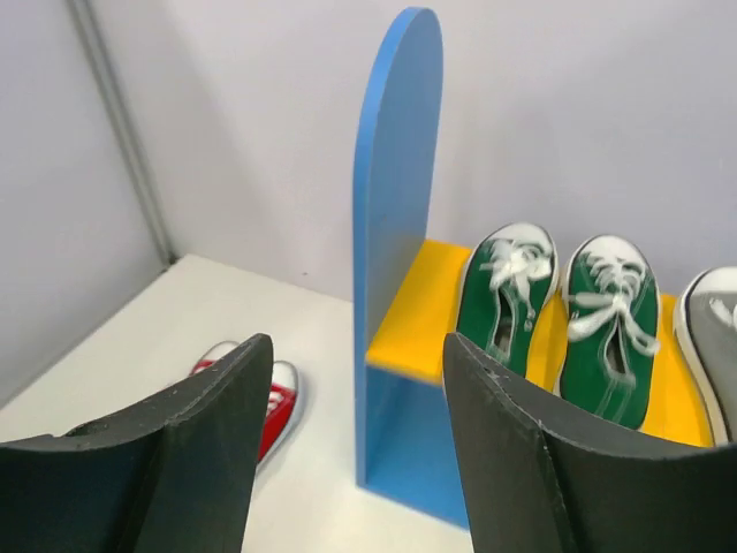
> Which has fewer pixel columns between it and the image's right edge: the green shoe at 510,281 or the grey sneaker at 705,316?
The grey sneaker
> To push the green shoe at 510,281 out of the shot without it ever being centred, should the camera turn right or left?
Left
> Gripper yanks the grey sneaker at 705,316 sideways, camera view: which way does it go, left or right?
Left
